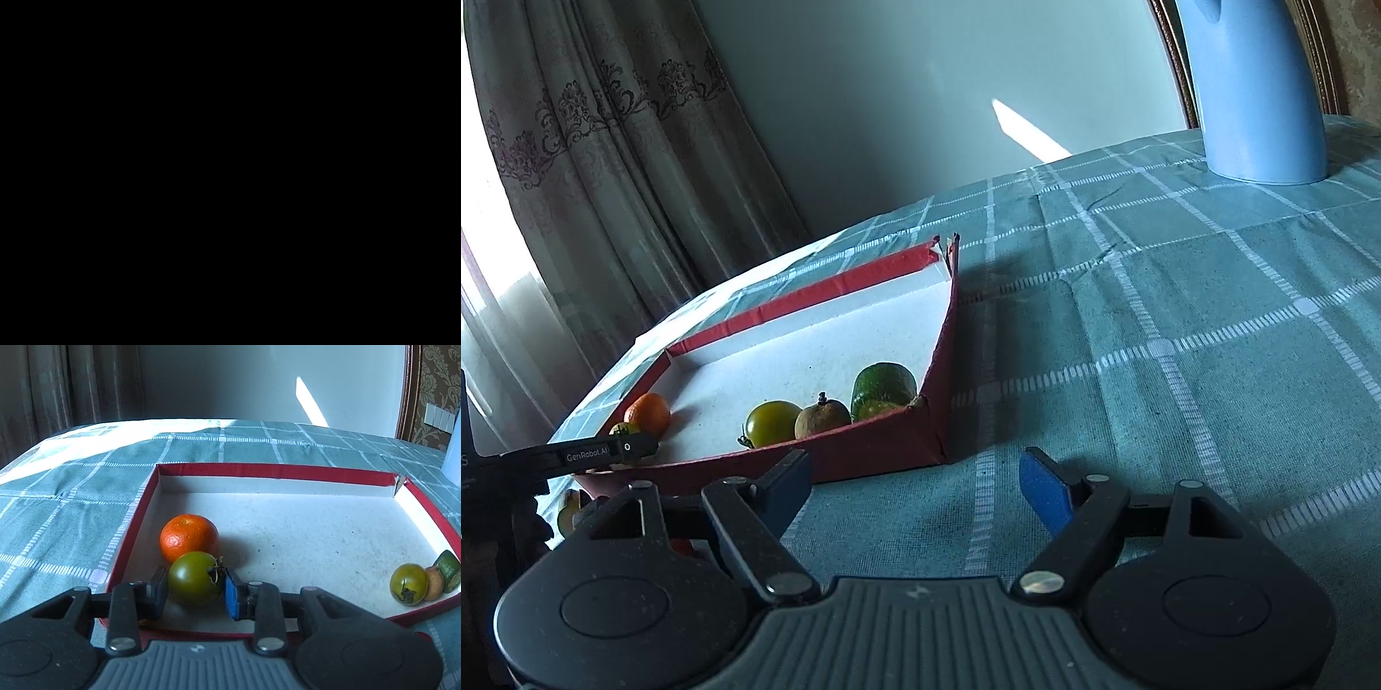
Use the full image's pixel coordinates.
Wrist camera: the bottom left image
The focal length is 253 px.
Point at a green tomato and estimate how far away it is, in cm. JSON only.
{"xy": [193, 582], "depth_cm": 13.1}
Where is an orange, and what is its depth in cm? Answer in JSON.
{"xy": [189, 537], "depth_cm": 16.9}
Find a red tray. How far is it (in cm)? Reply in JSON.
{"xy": [272, 471], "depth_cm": 26.4}
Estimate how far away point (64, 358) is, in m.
0.69
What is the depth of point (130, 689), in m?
0.04
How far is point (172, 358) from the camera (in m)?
1.03
